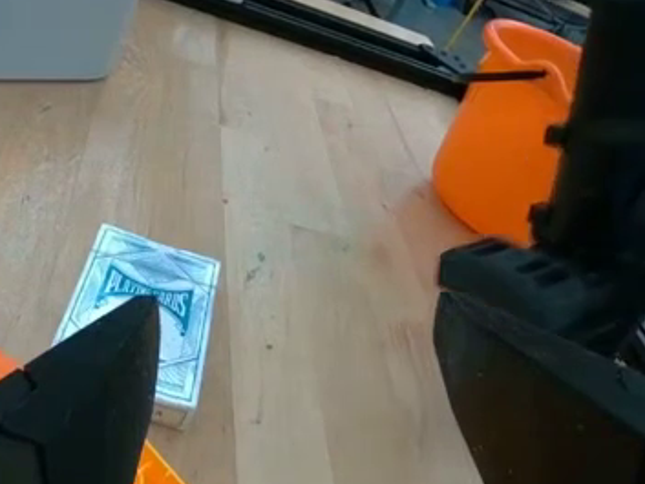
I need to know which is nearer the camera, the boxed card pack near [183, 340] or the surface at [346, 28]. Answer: The boxed card pack near [183, 340].
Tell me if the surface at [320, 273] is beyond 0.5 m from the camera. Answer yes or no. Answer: No.
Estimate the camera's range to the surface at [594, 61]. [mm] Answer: 272 mm.
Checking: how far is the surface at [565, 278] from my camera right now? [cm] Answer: 26.3 cm.
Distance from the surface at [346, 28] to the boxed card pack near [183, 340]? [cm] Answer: 51.8 cm.
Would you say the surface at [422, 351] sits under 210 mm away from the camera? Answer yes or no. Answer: No.
